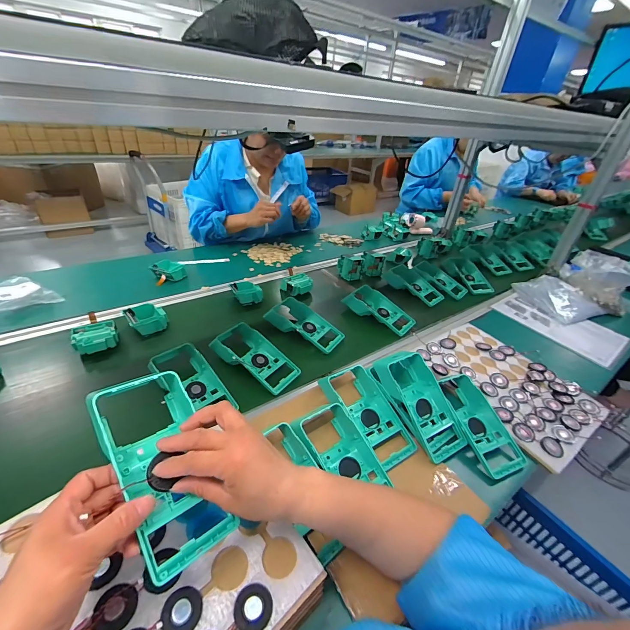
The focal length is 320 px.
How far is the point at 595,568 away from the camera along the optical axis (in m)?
0.76

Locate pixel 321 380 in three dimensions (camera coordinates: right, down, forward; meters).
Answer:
(0.012, 0.123, 0.593)

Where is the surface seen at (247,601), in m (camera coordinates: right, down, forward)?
(-0.062, 0.264, 0.291)

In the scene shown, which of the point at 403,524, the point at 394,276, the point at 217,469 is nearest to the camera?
the point at 217,469

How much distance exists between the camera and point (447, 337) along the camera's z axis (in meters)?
0.79

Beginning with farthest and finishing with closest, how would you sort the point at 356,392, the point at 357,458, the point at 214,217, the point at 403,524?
1. the point at 214,217
2. the point at 356,392
3. the point at 357,458
4. the point at 403,524

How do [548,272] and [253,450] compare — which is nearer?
[253,450]

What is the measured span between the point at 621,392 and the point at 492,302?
976 mm

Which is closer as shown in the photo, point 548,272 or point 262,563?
point 262,563

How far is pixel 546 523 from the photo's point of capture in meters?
0.82

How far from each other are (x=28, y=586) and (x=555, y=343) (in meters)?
1.09

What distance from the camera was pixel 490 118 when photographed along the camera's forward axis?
1510 mm

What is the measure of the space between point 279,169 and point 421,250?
2.089 feet

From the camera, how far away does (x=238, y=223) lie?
1115 mm

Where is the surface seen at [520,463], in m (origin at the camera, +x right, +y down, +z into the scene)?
(0.345, 0.248, 0.528)

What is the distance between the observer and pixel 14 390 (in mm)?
687

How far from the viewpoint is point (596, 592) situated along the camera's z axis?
0.77 metres

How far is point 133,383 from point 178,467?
9.9 centimetres

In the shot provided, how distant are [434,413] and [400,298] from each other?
53.3cm

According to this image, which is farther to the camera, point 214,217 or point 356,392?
point 214,217

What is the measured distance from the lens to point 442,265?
3.986 ft

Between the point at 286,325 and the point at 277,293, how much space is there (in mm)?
201

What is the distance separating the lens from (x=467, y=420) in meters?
0.58
